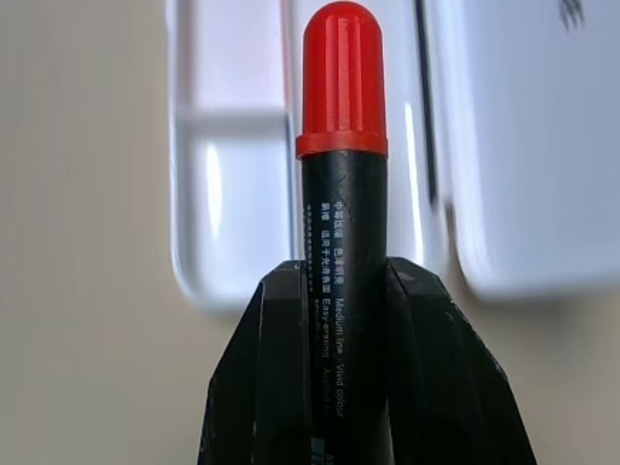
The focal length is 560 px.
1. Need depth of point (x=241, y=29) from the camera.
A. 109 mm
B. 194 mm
B. 194 mm
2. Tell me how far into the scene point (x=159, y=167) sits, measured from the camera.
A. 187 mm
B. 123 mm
A. 187 mm
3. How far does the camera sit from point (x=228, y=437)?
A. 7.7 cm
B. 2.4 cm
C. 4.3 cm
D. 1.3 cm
A. 7.7 cm
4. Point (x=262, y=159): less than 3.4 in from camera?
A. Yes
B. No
B. No
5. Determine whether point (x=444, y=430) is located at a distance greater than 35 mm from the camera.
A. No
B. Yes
B. Yes
